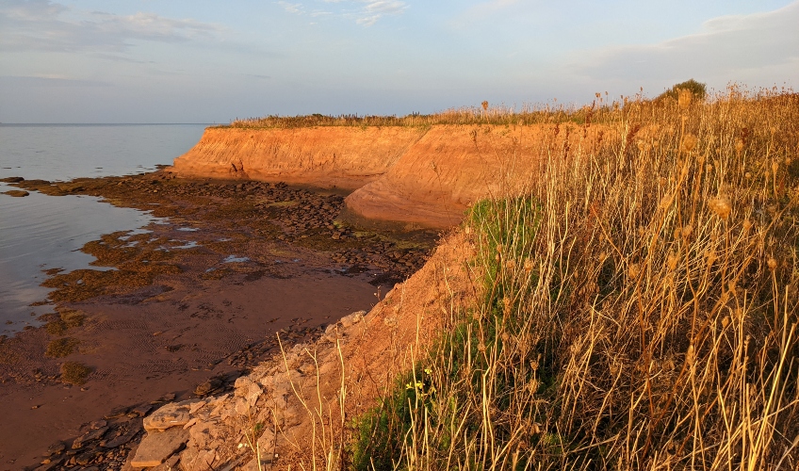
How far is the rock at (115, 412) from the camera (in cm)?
722.9
